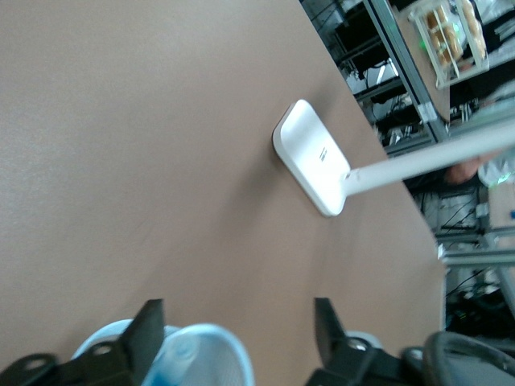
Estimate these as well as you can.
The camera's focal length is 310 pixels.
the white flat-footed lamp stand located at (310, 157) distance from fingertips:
32.2 cm
